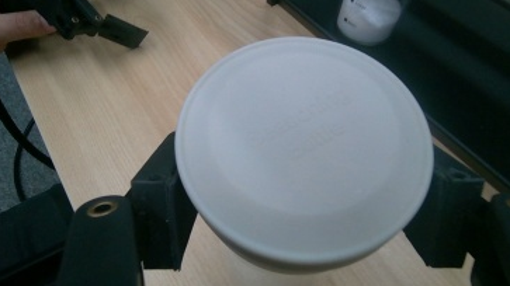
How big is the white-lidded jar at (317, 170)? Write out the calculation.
True size ≈ 6.2 cm
Edges: (234, 52), (373, 250)
Apparent size = √((373 − 234)² + (250 − 52)²) = 242 px
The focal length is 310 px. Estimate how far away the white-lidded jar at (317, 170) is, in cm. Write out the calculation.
Distance = focal length × true size ÷ apparent size = 310 × 6.2 ÷ 242 = 7.9 cm
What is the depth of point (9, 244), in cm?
25.7
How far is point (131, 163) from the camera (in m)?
0.240
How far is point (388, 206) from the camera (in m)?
0.066
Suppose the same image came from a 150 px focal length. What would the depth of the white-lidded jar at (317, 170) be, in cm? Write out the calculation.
Distance = focal length × true size ÷ apparent size = 150 × 6.2 ÷ 242 = 3.8 cm
